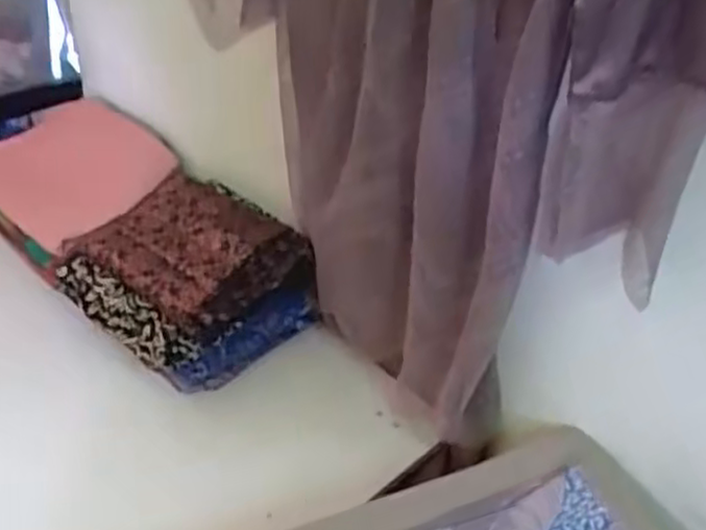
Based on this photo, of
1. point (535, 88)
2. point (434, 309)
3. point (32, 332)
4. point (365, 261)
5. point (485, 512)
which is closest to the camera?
point (535, 88)

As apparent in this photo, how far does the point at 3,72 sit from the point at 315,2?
724 millimetres

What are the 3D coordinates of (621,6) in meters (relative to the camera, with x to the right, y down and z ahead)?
(0.170, -0.164, 0.492)

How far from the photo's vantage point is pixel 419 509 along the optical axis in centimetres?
71.3

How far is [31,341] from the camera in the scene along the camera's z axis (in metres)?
0.998

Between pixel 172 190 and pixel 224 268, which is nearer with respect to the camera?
pixel 224 268

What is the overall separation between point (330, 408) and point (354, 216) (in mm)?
250

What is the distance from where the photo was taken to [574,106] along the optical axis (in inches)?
21.45

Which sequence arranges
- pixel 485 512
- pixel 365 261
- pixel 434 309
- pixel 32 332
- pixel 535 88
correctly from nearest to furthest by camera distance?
pixel 535 88
pixel 485 512
pixel 434 309
pixel 365 261
pixel 32 332

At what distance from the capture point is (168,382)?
3.109 feet

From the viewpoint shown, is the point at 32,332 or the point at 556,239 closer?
the point at 556,239

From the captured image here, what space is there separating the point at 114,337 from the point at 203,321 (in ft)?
0.473

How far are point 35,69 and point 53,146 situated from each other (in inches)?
9.60

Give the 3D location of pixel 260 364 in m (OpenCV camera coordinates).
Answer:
(-0.115, 0.124, 0.969)

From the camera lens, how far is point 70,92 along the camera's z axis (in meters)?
1.193

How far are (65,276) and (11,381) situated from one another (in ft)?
0.468

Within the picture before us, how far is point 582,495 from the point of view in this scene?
28.01 inches

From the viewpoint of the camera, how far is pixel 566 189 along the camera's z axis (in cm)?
59.1

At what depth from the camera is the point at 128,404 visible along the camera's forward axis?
93.3 cm

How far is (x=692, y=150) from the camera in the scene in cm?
54.4

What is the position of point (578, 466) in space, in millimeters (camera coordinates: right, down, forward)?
(212, 190, 730)

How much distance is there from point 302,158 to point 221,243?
15.3 cm

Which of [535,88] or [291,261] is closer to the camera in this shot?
[535,88]
